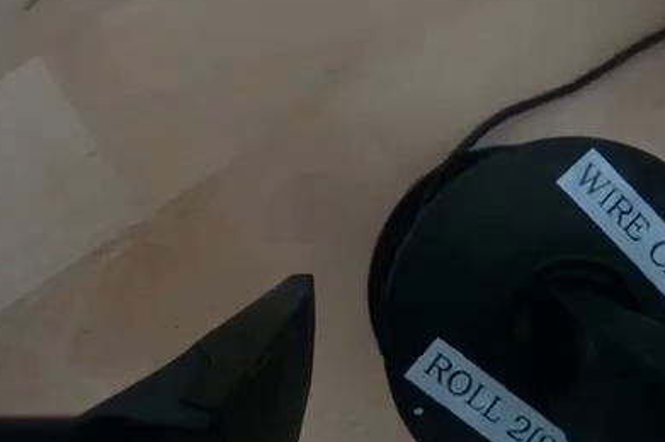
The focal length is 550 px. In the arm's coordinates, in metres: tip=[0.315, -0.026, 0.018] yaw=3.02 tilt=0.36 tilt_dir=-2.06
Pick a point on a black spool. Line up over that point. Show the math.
Black spool: pixel (557, 310)
Where the gripper would land: (423, 300)
Error right in the picture ≈ 0.018 m
Error up in the picture ≈ 0.001 m
Picture right, in the arm's axes = (cos(yaw), sin(yaw)) = (cos(3.02), sin(3.02)) = (-0.993, 0.121)
Picture up, in the arm's axes = (-sin(yaw), cos(yaw)) = (-0.121, -0.993)
Move = error right × picture right + error up × picture up = 0.018 × (-0.993, 0.121) + 0.001 × (-0.121, -0.993) = (-0.018, 0.001) m
Goal = tip + move = (0.315, -0.026) + (-0.018, 0.001) = (0.297, -0.025) m
Length of the move = √((-0.018)² + 0.001²) = 0.018 m
Already lined up (within 0.02 m)? 0.018 < 0.02, so yes
